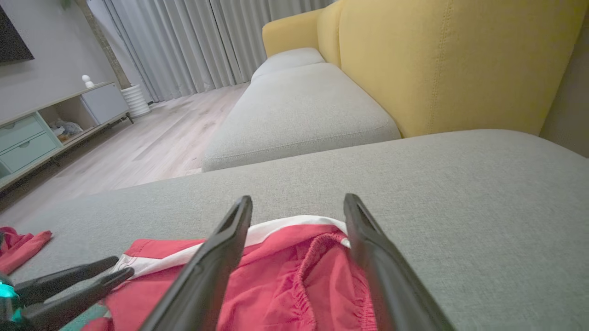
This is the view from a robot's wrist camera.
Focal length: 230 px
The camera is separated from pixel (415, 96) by 53cm.
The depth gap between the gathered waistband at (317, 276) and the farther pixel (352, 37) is 82cm.
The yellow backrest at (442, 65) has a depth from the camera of 45cm.
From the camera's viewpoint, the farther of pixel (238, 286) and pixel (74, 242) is pixel (74, 242).
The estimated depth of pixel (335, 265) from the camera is 20cm.
